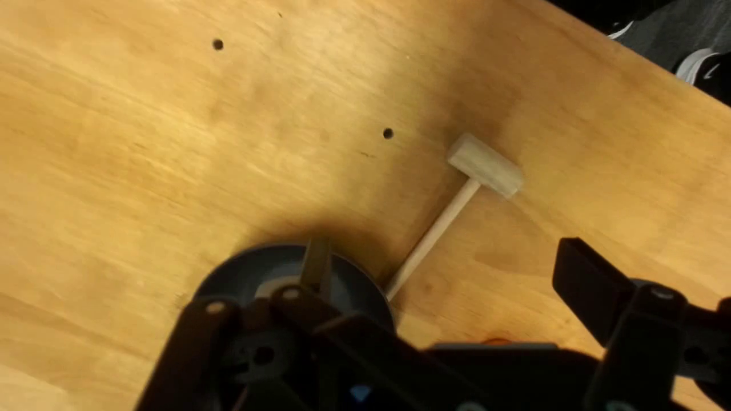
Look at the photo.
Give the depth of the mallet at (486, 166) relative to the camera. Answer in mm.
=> 350 mm.
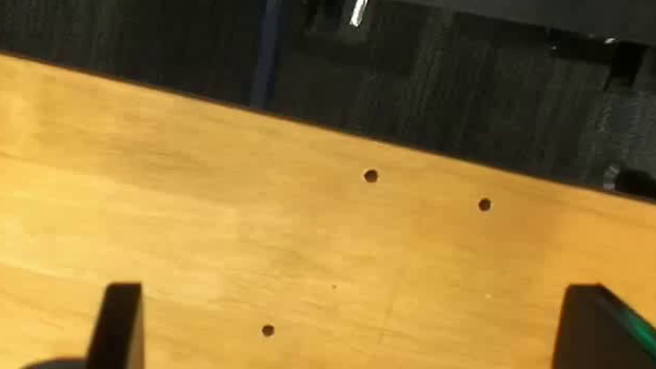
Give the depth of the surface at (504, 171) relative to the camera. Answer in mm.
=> 541 mm.
